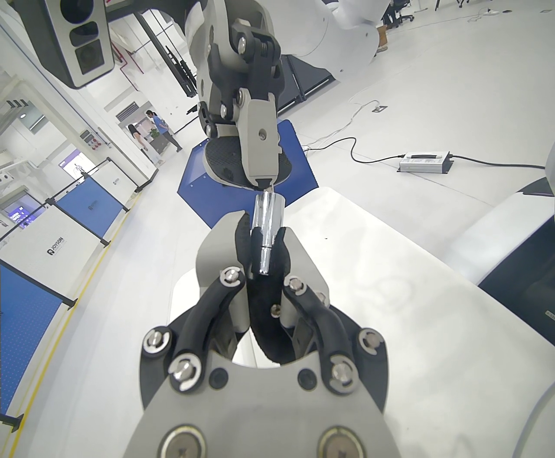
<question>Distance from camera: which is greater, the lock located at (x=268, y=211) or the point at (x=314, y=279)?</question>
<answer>lock located at (x=268, y=211)</answer>
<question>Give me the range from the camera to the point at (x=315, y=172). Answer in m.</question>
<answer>1.94</answer>
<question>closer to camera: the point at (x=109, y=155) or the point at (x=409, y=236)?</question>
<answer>point at (x=409, y=236)</answer>
